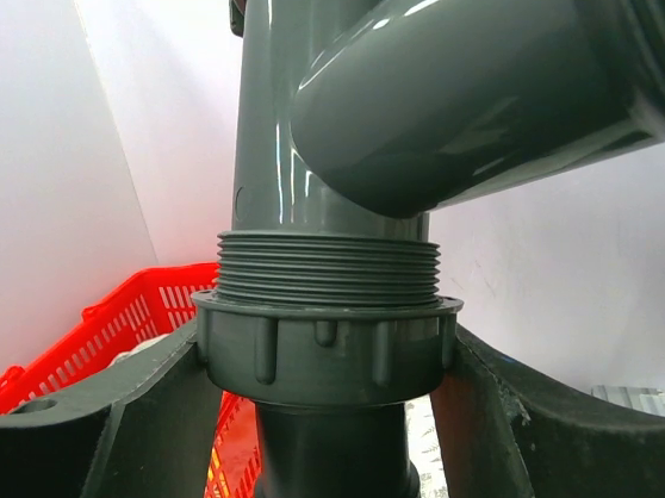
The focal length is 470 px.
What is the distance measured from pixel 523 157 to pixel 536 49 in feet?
0.066

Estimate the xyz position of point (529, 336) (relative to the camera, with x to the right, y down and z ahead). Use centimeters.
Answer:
(30.7, 13.6, 72.1)

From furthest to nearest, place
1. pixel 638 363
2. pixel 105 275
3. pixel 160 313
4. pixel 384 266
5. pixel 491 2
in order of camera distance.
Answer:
pixel 160 313 → pixel 105 275 → pixel 638 363 → pixel 384 266 → pixel 491 2

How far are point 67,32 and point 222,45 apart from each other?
0.787ft

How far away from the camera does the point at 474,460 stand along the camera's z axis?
3.77 inches

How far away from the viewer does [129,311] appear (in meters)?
0.785

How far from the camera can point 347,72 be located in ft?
0.305

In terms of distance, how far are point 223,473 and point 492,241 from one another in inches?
18.39

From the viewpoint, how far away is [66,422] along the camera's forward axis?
61 mm

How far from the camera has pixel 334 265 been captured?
9.7cm

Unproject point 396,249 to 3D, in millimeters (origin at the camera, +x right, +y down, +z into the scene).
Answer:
(14, 0, 102)

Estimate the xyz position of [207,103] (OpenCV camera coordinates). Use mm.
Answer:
(-188, -221, 711)

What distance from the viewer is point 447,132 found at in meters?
0.085

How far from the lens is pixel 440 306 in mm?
107

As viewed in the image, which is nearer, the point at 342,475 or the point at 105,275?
the point at 342,475

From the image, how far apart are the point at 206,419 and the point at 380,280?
2.43 inches

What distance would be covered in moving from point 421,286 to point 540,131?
1.68 inches

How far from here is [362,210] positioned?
0.104m

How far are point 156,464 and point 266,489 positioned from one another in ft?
0.125

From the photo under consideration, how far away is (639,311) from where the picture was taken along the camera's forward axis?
65.8cm

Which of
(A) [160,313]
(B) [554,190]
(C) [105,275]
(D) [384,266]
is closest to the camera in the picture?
(D) [384,266]

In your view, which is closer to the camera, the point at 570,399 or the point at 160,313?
the point at 570,399
